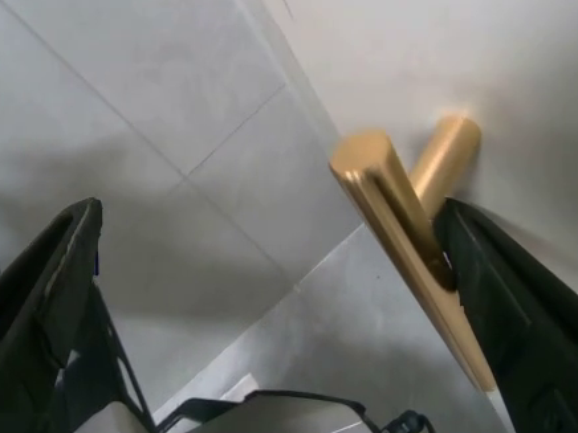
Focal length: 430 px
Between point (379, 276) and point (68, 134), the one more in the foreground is point (68, 134).
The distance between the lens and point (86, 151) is 67.6 centimeters.
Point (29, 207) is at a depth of 67.0 centimeters.
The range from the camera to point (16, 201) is 65.9 centimeters.
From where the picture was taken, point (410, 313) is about 81.2 centimeters away.
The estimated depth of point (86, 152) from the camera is 67.7 centimeters.
